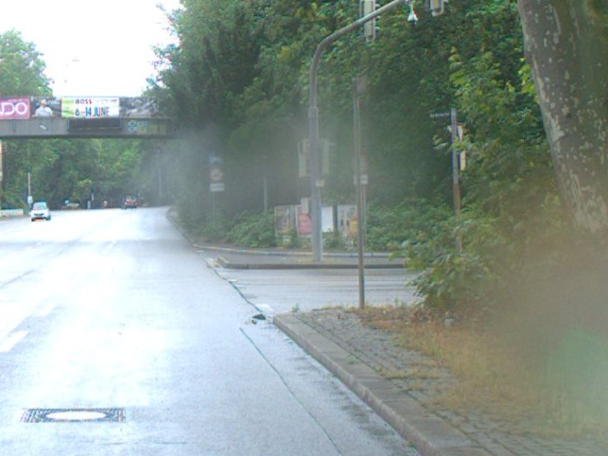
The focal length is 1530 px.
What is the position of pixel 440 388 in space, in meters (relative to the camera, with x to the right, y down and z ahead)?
(1.03, 1.17, 11.87)

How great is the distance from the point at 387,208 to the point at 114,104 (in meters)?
20.0

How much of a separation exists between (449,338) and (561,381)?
15.8ft

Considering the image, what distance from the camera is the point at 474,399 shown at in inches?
434

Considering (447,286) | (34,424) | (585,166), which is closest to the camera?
(34,424)

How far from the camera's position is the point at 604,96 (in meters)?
19.9

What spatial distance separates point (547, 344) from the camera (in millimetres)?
14682

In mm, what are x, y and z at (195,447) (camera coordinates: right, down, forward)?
(-707, 1353, 9887)

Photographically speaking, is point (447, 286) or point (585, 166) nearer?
point (447, 286)

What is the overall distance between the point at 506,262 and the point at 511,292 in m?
2.07

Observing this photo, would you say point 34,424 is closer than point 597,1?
Yes

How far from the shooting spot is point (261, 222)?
5485cm

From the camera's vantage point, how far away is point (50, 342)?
17973 mm

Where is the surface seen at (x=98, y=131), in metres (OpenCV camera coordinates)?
(-9.63, -4.27, 71.14)

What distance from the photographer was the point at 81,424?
11.0m

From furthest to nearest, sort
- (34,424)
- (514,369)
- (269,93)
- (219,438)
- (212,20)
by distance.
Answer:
(212,20)
(269,93)
(514,369)
(34,424)
(219,438)

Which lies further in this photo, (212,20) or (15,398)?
(212,20)

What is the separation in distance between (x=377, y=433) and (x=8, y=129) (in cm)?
6177

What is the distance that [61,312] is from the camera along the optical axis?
2318 centimetres

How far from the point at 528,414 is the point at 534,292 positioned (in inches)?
345

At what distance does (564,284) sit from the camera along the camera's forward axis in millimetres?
19661

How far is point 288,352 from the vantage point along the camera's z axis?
16461mm

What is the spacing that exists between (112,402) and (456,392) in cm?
289
